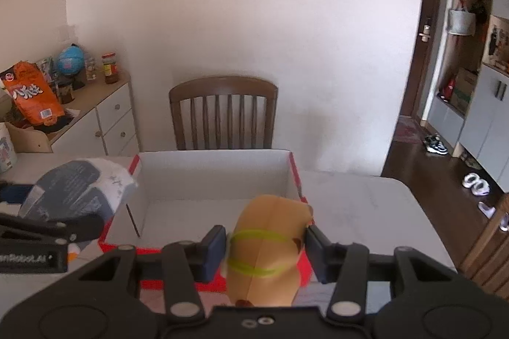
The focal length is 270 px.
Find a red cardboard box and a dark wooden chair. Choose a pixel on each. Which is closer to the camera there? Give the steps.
Red cardboard box: pixel (218, 181), depth: about 50.1 cm
Dark wooden chair: pixel (224, 86), depth: about 109.3 cm
Depths: 50.1 < 109.3
Closer to the camera: red cardboard box
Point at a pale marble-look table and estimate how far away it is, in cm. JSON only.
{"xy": [361, 199], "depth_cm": 54.8}
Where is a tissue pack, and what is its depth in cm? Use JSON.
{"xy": [78, 190], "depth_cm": 18.1}
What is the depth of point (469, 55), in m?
2.035
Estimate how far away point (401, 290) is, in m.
0.066
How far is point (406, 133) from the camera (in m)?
2.544
